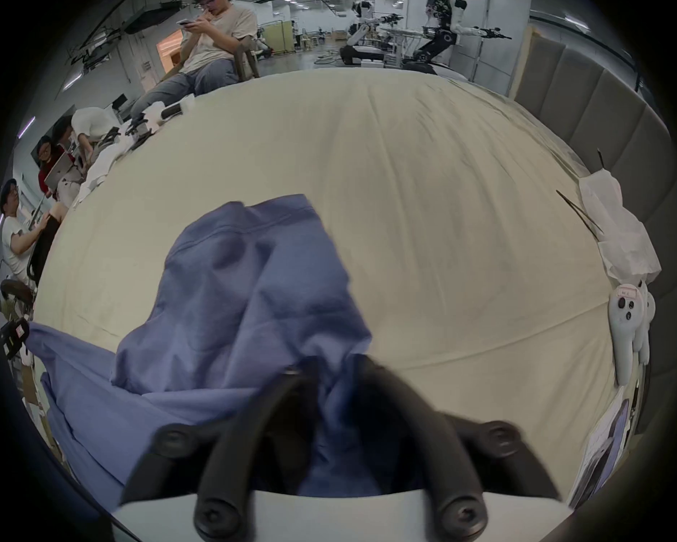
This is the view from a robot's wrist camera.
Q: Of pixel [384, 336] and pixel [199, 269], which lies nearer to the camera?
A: Pixel [384, 336] is closest.
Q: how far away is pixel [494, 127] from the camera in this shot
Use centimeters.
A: About 23.2 cm.
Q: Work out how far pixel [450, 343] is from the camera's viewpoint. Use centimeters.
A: The depth is 10.7 cm.
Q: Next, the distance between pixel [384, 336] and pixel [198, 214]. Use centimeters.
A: roughly 18.8 cm
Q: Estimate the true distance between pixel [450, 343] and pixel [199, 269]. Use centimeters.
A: Close to 18.2 cm.
